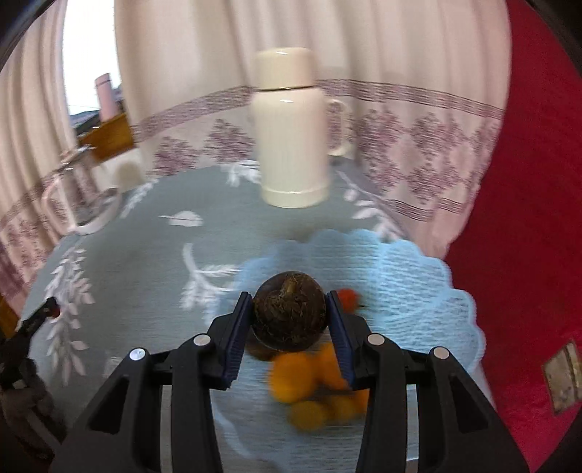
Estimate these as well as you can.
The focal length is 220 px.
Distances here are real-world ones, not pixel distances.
The spot at pixel (363, 261) lies at a distance from the spot at pixel (374, 173) of about 40.7 cm.
The depth of the spot at pixel (291, 295) is 10.5 cm.
When the spot at pixel (385, 63) and the spot at pixel (477, 247) are compared by camera distance, the farther is the spot at pixel (477, 247).
The real-world distance between the spot at pixel (147, 152) and the spot at pixel (291, 295) is approximately 57.5 cm.
From the spot at pixel (477, 247) to the spot at pixel (385, 63) it is 80.9 cm.
The range from the camera to the spot at pixel (363, 261) is 21.7 cm.
The spot at pixel (374, 173) sits 54.0 cm from the camera.
